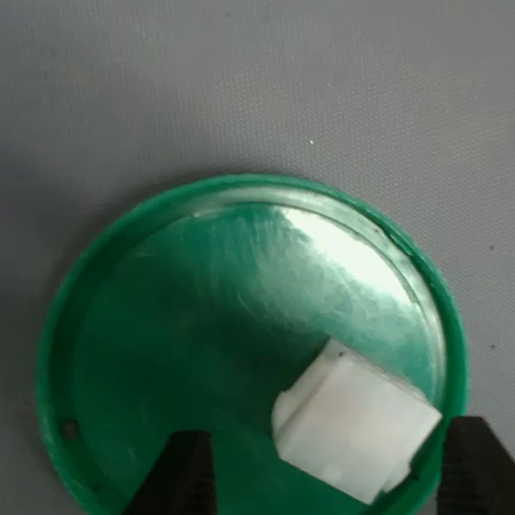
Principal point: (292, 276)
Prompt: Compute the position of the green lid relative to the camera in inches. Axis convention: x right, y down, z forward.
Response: [-0.7, 0.2, 6.1]

